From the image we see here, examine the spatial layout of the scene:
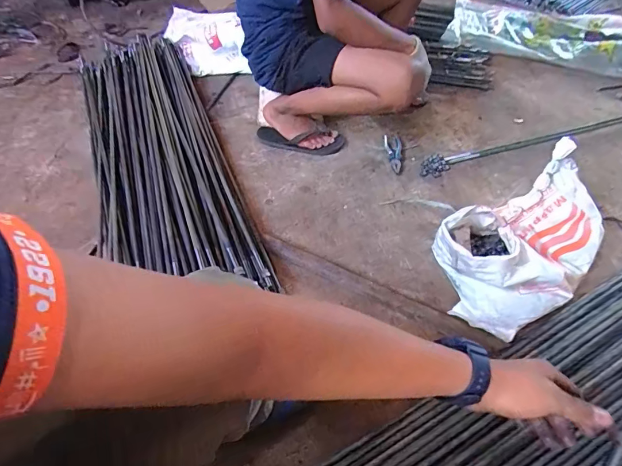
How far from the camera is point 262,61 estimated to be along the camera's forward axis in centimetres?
108.4

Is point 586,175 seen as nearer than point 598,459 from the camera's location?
No

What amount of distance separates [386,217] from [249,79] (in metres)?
0.762

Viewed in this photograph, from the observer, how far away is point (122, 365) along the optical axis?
0.218m

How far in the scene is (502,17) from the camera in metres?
1.748

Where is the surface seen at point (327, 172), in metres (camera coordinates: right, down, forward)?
(0.050, -0.179, 1.159)

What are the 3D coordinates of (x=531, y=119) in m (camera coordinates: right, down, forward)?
(0.782, -0.403, 1.390)

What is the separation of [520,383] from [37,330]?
369mm

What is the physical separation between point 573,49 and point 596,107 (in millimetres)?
379

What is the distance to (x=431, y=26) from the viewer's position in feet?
5.685

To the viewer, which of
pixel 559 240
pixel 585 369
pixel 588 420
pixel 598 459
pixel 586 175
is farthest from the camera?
pixel 586 175

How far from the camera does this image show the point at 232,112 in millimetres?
1346

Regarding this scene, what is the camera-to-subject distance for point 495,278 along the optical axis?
30.87 inches

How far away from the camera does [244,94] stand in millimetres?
1390

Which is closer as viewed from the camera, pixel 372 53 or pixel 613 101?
pixel 372 53

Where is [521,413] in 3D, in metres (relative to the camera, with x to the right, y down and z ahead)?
(0.184, 0.158, 0.343)

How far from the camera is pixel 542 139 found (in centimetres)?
131.8

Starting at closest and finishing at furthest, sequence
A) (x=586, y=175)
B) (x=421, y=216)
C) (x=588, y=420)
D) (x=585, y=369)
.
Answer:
(x=588, y=420) < (x=585, y=369) < (x=421, y=216) < (x=586, y=175)

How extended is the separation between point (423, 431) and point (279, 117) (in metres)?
0.912

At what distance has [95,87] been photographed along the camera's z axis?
1.437 meters

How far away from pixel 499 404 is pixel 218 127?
3.733 feet

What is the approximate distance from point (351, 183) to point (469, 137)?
471 mm

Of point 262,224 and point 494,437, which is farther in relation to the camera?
point 262,224
